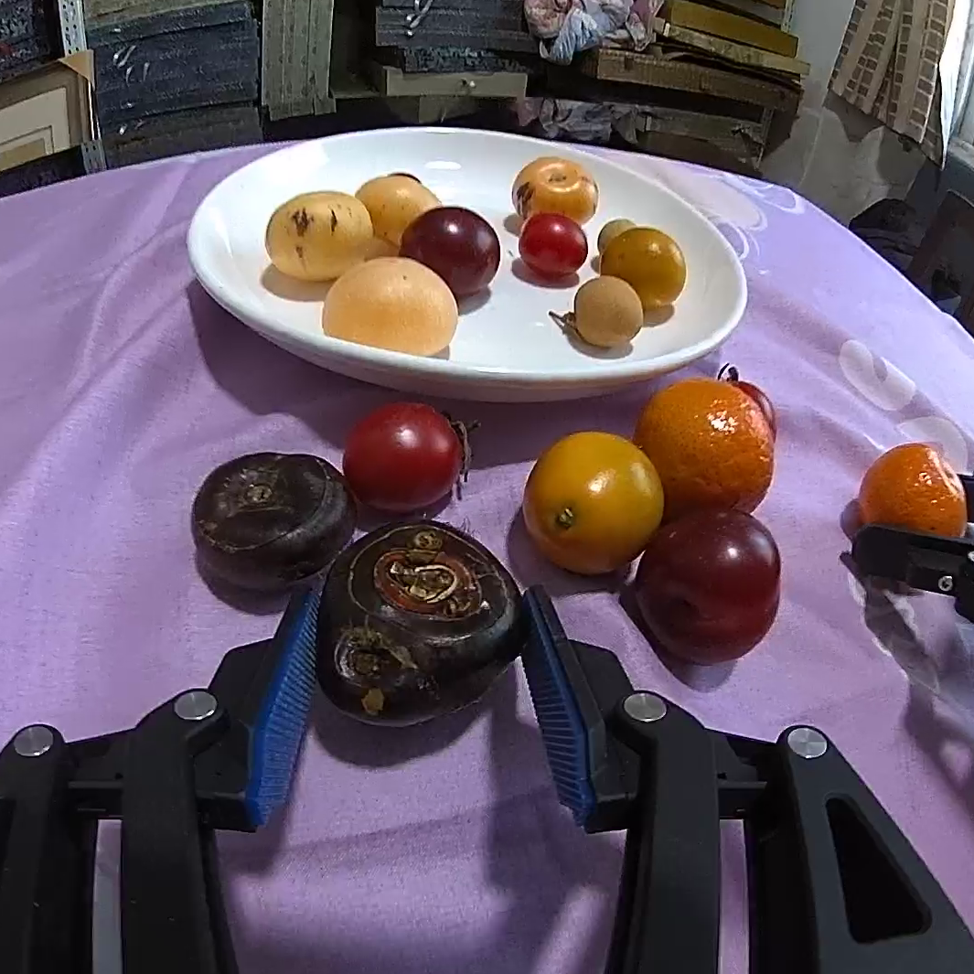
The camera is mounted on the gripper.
1. If the white oval plate seen at <604, 374> marks the destination, how far should the dark red plum seen at <709, 584> travel left/right, up/down and forward/back as the camera sees it? Roughly is fine.
0.01m to the left, then 0.05m up, then 0.04m forward
2. I need the red tomato seen at <404, 456> at the larger mandarin. Do I move it left or right in the picture?
right
3. Left or right: which way does the red tomato seen at <404, 456> travel to reach the yellow fruit seen at <592, 502> in this shot?
right
4. Quick check: is the yellow fruit seen at <592, 502> more than 0.023m wide? Write 1 for yes and 0 for no.
1
